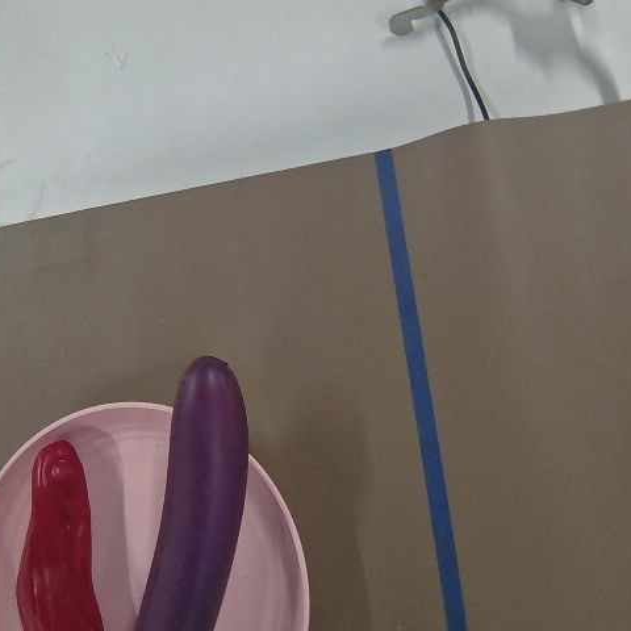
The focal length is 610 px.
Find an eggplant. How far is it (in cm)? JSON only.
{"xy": [208, 441], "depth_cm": 28.9}
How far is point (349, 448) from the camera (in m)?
0.339
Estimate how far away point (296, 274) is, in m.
0.360
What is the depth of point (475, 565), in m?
0.317
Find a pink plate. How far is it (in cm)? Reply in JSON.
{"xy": [120, 439], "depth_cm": 35.9}
